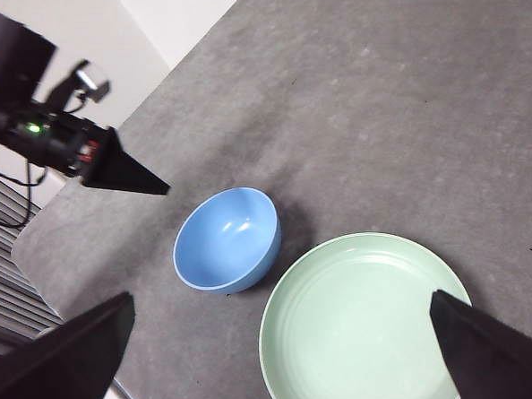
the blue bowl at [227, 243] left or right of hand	left
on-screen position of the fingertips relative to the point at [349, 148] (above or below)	below
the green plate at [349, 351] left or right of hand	right
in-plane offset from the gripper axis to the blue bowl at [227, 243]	left 0.069 meters, then down 0.157 meters
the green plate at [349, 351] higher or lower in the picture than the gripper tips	lower
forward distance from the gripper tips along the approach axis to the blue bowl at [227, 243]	0.358 meters
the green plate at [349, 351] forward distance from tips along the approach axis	0.202 meters
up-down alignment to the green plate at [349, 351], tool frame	down 0.194 meters
